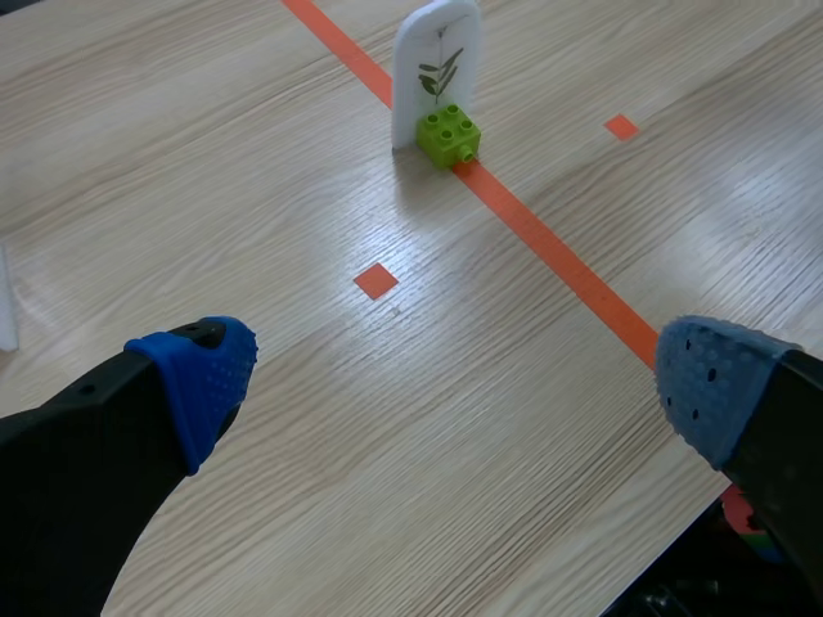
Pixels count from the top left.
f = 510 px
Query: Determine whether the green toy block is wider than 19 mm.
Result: yes
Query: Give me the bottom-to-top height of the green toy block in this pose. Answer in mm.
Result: 21 mm
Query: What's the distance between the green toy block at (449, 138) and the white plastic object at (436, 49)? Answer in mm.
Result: 54 mm
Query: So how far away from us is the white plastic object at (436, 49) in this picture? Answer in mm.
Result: 285 mm
